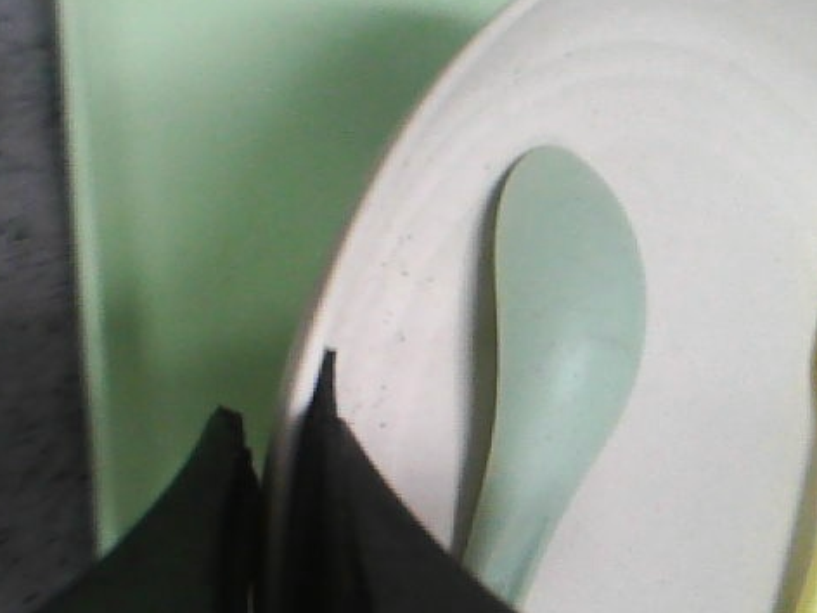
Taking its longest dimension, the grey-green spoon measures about 8 cm.
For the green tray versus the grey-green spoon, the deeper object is the green tray.
